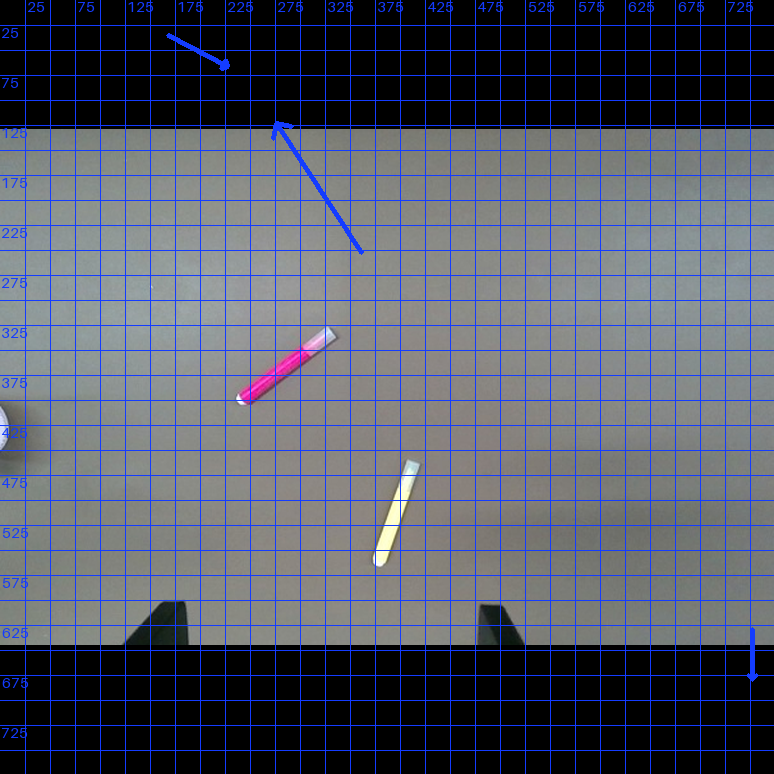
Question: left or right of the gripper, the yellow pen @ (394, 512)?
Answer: right

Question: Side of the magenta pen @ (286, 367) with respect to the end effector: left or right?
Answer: left

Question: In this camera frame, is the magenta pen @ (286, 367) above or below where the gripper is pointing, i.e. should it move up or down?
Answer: up

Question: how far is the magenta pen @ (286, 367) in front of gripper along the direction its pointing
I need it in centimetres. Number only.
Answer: 40.7

